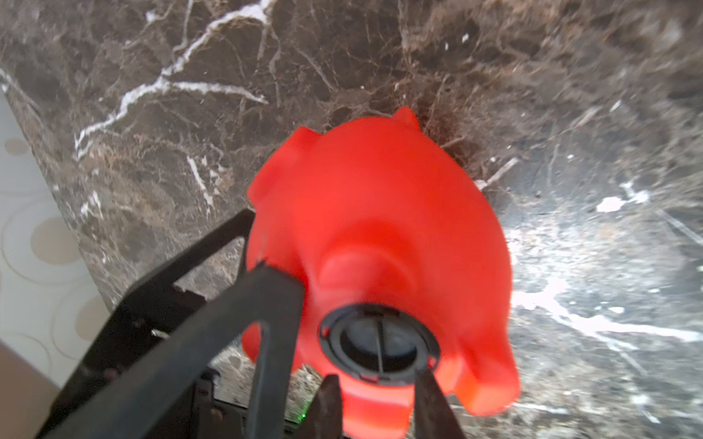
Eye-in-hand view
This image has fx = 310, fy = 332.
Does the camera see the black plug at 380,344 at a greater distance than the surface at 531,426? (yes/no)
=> No.
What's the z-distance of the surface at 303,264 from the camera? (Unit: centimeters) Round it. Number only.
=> 10
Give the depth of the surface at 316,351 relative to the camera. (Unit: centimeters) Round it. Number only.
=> 11
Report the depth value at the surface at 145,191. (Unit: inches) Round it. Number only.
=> 11
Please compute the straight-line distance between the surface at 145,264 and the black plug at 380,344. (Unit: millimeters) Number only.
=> 317
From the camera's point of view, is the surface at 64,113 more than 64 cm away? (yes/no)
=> No.
